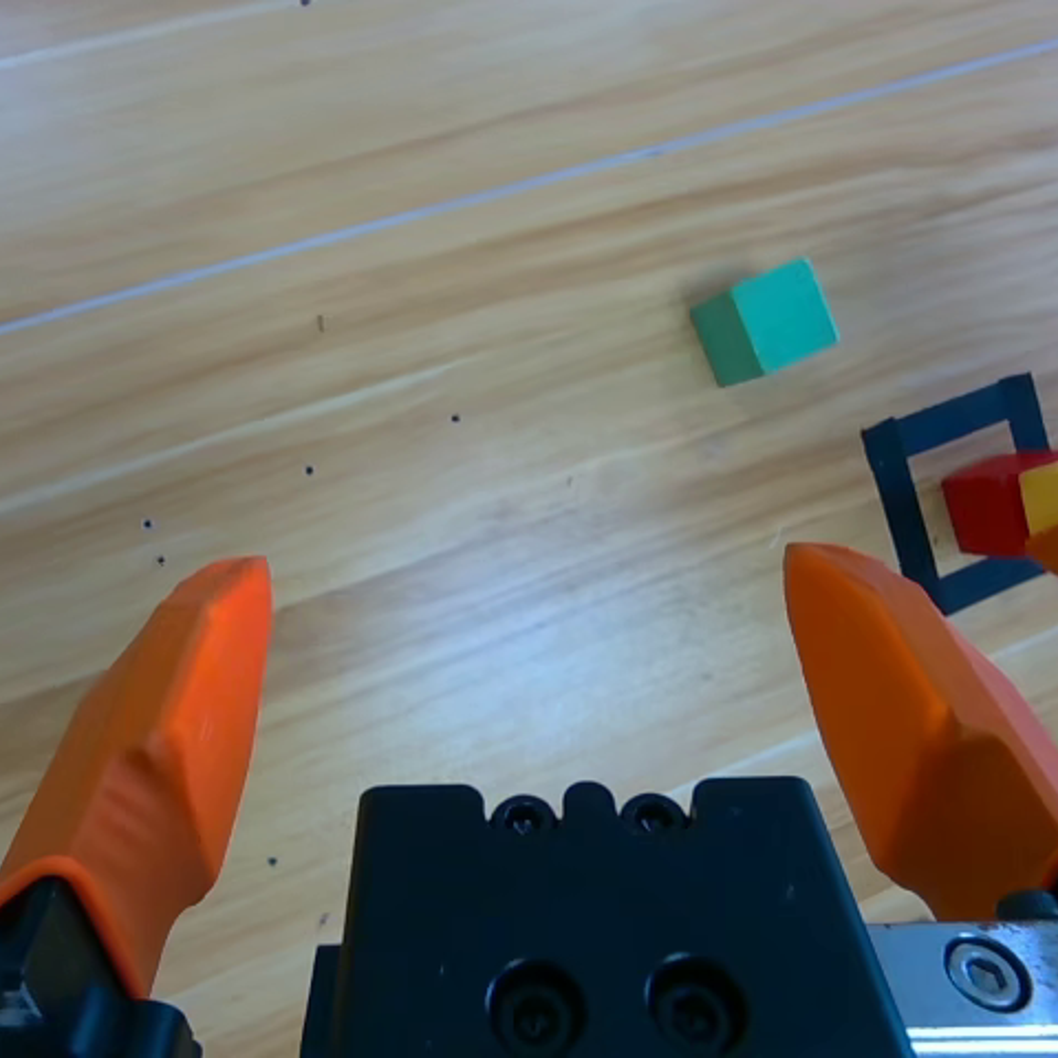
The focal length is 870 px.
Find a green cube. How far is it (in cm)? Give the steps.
Pixel: (765, 325)
Opposite edges: (701, 347), (824, 300)
Apparent size = √((824 − 701)² + (347 − 300)²) = 132 px
Actual size ≈ 5.5 cm
Depth = focal length × actual size ÷ apparent size = 870 × 5.5 ÷ 132 = 36.2 cm
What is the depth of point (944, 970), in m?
0.07
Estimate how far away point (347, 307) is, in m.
0.37
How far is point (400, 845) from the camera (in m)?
0.07
